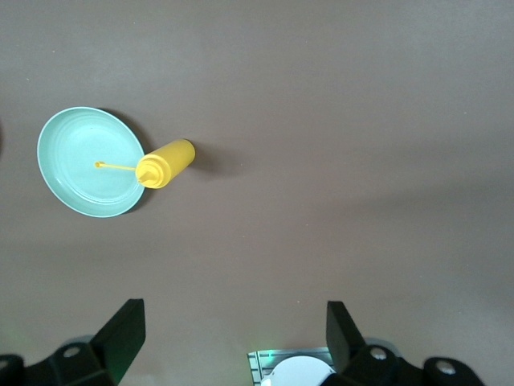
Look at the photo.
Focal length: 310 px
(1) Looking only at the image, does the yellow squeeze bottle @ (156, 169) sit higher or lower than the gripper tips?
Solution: Higher.
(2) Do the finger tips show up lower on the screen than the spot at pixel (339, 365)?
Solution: No.
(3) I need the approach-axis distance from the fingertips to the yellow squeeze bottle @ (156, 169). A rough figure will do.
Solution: 10 inches.
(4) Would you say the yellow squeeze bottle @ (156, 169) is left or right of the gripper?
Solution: Left.
